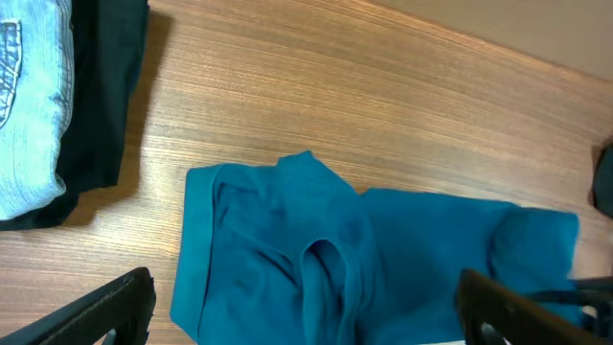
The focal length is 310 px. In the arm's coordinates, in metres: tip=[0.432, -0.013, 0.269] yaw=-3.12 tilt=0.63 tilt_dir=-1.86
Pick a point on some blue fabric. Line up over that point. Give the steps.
Blue fabric: at (320, 264)
Where the gripper would land: (255, 233)
Error right in the image ≈ 0.070 m
Error up in the image ≈ -0.034 m
Image right, in the arm's axes = (cos(yaw), sin(yaw)) = (cos(-3.12), sin(-3.12)) = (-1.000, -0.022)
Image up, in the arm's axes = (-sin(yaw), cos(yaw)) = (0.022, -1.000)
Move = error right × image right + error up × image up = 0.070 × (-1.000, -0.022) + (-0.034) × (0.022, -1.000) = (-0.071, 0.032) m
Goal = tip + move = (0.432, -0.013) + (-0.071, 0.032) = (0.361, 0.019) m
Length of the move = √((-0.071)² + 0.032²) = 0.078 m
Already lined up (within 0.02 m)? 0.078 ≥ 0.02, so no
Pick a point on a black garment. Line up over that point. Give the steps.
Black garment: at (109, 20)
Where the gripper would land: (255, 233)
Error right in the image ≈ -0.155 m
Error up in the image ≈ 0.215 m
Image right, in the arm's axes = (cos(yaw), sin(yaw)) = (cos(-3.12), sin(-3.12)) = (-1.000, -0.022)
Image up, in the arm's axes = (-sin(yaw), cos(yaw)) = (0.022, -1.000)
Move = error right × image right + error up × image up = -0.155 × (-1.000, -0.022) + 0.215 × (0.022, -1.000) = (0.160, -0.212) m
Goal = tip + move = (0.432, -0.013) + (0.160, -0.212) = (0.592, -0.225) m
Length of the move = √(0.160² + (-0.212)²) = 0.266 m
Already lined up (within 0.02 m)? 0.266 ≥ 0.02, so no
